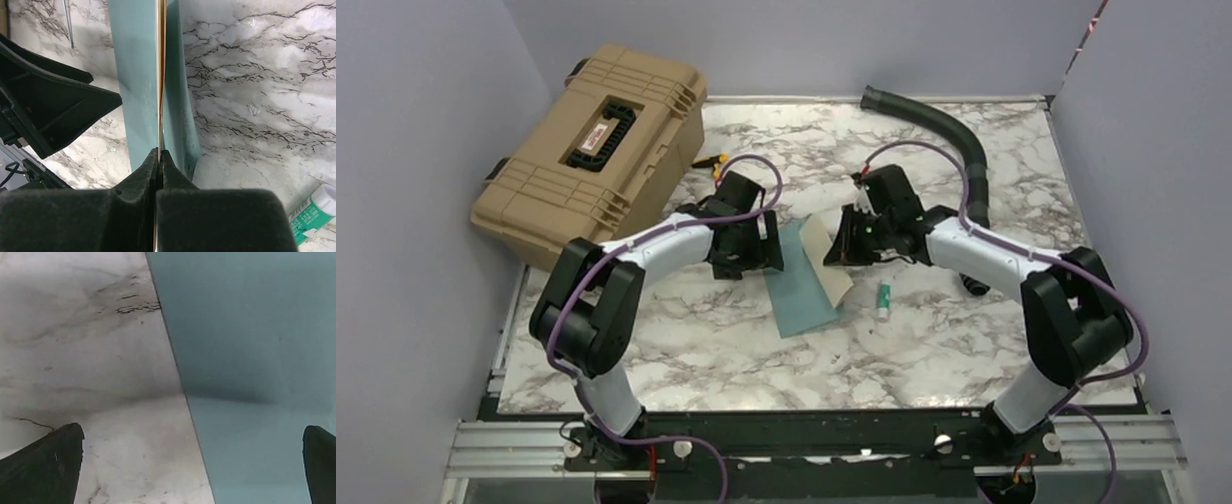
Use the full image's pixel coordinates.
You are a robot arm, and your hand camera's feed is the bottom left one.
<question>Along the viewing direction, how far away is the envelope @ (292, 283)? (in millimetres) No need to be exact.</question>
<answer>Roughly 148mm.</answer>
<question>what is distance between the surface at (185, 311) and the envelope @ (292, 283)
(in millimetres) No need to be exact.</question>
<answer>Roughly 41mm.</answer>
<question>If I'm looking through this camera, how far away is the surface at (257, 339)? (in millimetres) No need to be exact.</question>
<answer>Roughly 158mm.</answer>
<question>Estimate the distance from the camera to the surface at (129, 297). (in millimetres) No need to be exact.</question>
<answer>Roughly 142mm.</answer>
<question>For this image, determine the depth of the surface at (41, 255). (in millimetres) No need to be exact.</question>
<answer>Roughly 129mm.</answer>
<question>Could you tell me how far apart the surface at (129, 297) and the surface at (4, 344) really are? (in millimetres) No need to be exact.</question>
<answer>Roughly 43mm.</answer>
<question>How far off is the surface at (185, 311) from whoever took this picture? (in millimetres) No need to be exact.</question>
<answer>Roughly 148mm.</answer>
<question>How far away from the viewer does the surface at (4, 344) sit? (in millimetres) No need to be exact.</question>
<answer>Roughly 139mm.</answer>
